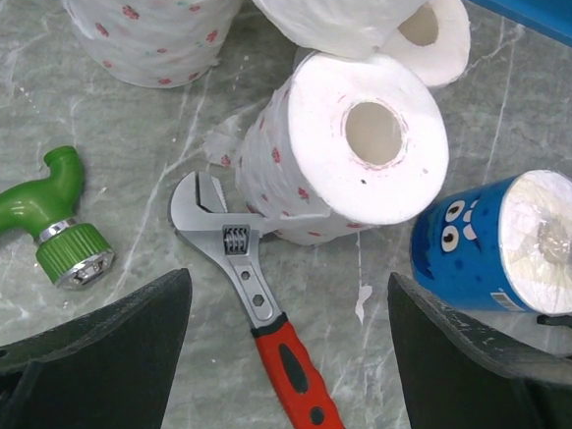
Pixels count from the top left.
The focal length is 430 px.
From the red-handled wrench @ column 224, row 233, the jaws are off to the right as seen in the photo.
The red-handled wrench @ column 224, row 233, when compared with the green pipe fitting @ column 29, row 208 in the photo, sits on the right.
